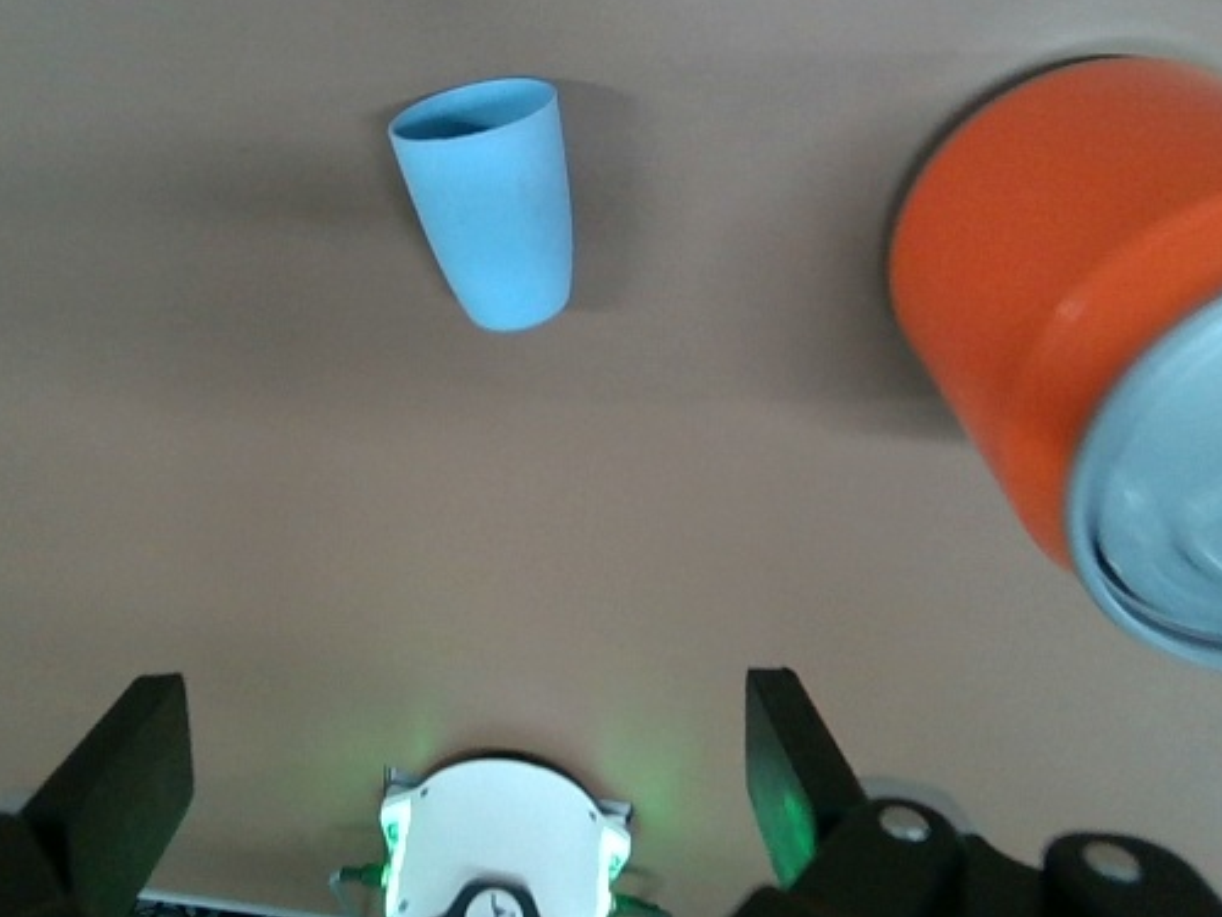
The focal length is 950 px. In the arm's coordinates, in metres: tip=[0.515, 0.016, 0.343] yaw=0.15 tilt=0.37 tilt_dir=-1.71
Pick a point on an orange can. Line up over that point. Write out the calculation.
Orange can: at (1098, 240)
Spot straight below the gripper: (576, 147)
Error right in the picture ≈ 0.185 m
Error up in the picture ≈ 0.013 m (measured parallel to the ground, though from here the point appears below the landing spot)
Picture right, in the arm's axes = (cos(yaw), sin(yaw)) = (cos(0.15), sin(0.15)) = (0.989, 0.149)
Picture up, in the arm's axes = (-sin(yaw), cos(yaw)) = (-0.149, 0.989)
Move = error right · picture right + error up · picture up = 0.185 · (0.989, 0.149) + 0.013 · (-0.149, 0.989) = (0.181, 0.040) m
Goal = tip + move = (0.515, 0.016) + (0.181, 0.040) = (0.696, 0.056) m
Length of the move = √(0.181² + 0.040²) = 0.185 m
Lined up already (within 0.02 m)? 0.185 ≥ 0.02, so no
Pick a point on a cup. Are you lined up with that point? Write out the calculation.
Cup: at (480, 147)
Spot straight below the gripper: (576, 147)
Error right in the picture ≈ -0.038 m
Error up in the picture ≈ 0.019 m
Picture right, in the arm's axes = (cos(yaw), sin(yaw)) = (cos(0.15), sin(0.15)) = (0.989, 0.149)
Picture up, in the arm's axes = (-sin(yaw), cos(yaw)) = (-0.149, 0.989)
Move = error right · picture right + error up · picture up = -0.038 · (0.989, 0.149) + 0.019 · (-0.149, 0.989) = (-0.040, 0.013) m
Goal = tip + move = (0.515, 0.016) + (-0.040, 0.013) = (0.475, 0.029) m
Length of the move = √((-0.040)² + 0.013²) = 0.042 m
Lined up (within 0.02 m)? 0.042 ≥ 0.02, so no
